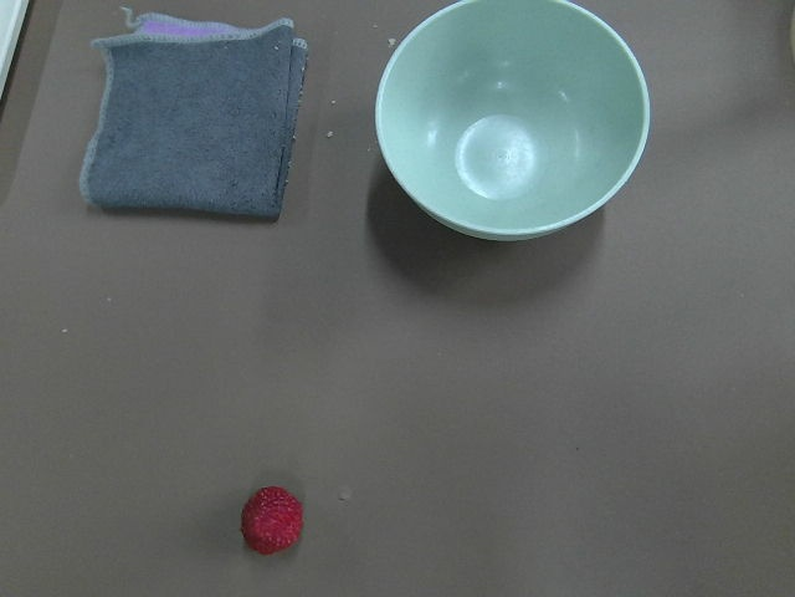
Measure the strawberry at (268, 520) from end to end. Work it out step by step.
Real size ≈ 2.9 cm
Edges: (241, 520), (302, 520)
Size in pixels = 302 − 241 = 61 px
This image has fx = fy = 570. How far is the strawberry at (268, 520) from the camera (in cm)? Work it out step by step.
Distance = focal length × real size ÷ size in pixels = 570 × 2.9 ÷ 61 = 27.1 cm
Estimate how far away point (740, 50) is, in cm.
34.1
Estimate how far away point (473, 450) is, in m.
0.304
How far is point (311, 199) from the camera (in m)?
0.344
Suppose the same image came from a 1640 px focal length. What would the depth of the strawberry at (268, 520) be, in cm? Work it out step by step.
Distance = focal length × real size ÷ size in pixels = 1640 × 2.9 ÷ 61 = 78.0 cm
